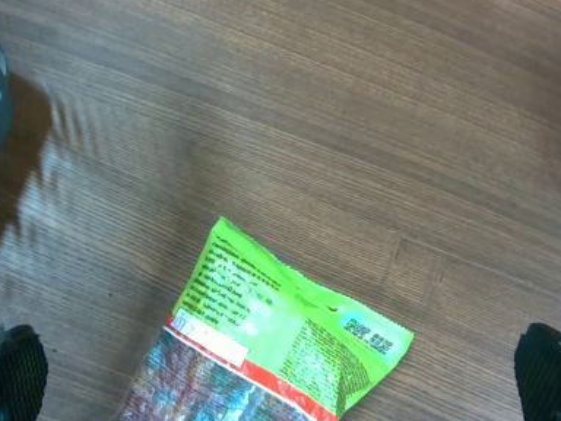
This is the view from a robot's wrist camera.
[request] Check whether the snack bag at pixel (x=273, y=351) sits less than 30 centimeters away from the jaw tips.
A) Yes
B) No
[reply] A
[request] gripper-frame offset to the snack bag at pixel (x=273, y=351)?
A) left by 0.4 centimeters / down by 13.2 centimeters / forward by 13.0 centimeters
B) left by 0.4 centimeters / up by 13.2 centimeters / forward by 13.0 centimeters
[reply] A
